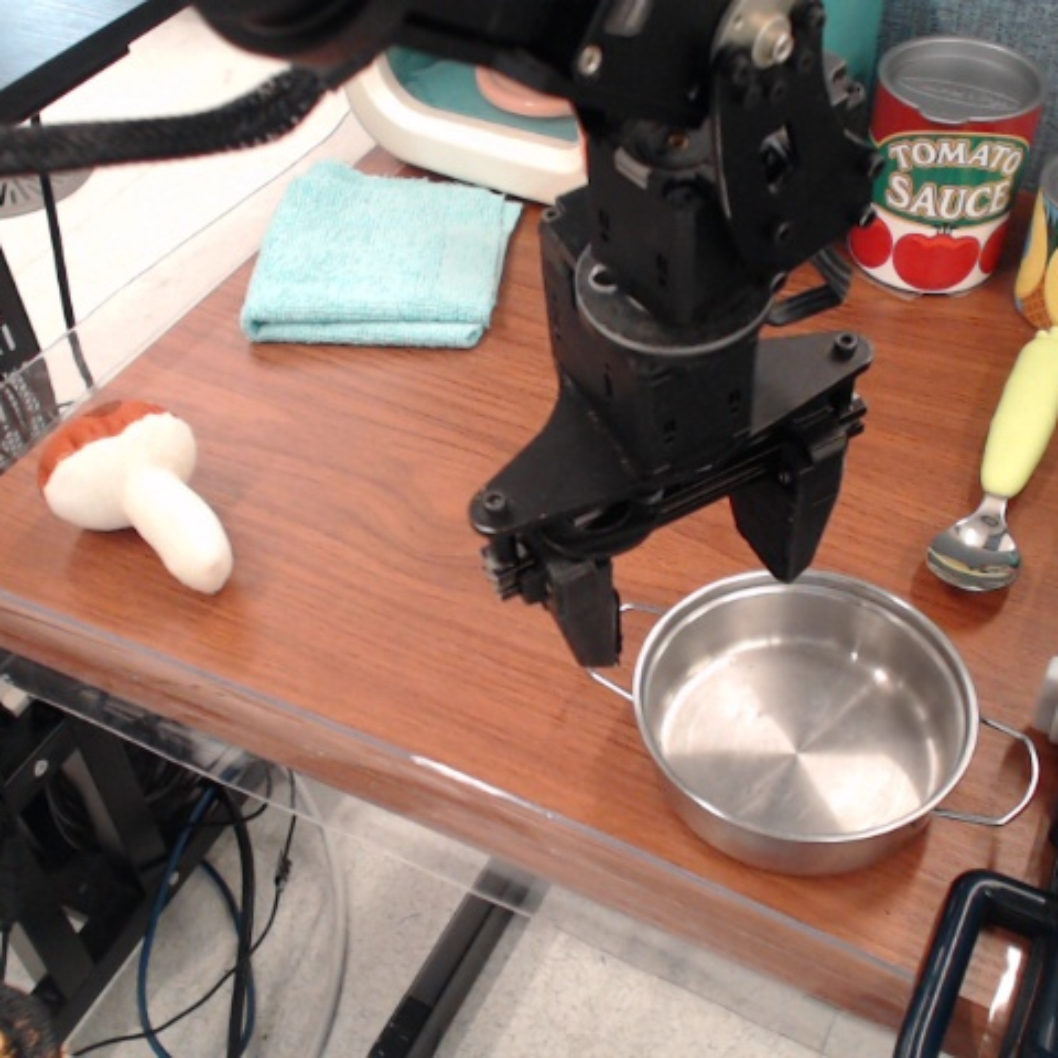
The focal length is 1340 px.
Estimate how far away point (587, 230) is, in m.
0.28
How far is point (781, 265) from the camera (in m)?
0.25
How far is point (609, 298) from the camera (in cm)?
26.3
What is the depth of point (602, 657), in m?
0.33
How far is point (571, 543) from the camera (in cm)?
30.1
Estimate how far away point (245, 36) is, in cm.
16.3
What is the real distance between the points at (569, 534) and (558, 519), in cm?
1.1
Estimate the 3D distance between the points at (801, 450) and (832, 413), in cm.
1.5
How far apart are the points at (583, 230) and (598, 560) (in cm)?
7.3
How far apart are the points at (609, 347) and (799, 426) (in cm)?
6.2
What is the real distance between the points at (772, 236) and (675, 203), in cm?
1.9
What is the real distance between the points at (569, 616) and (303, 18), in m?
0.17
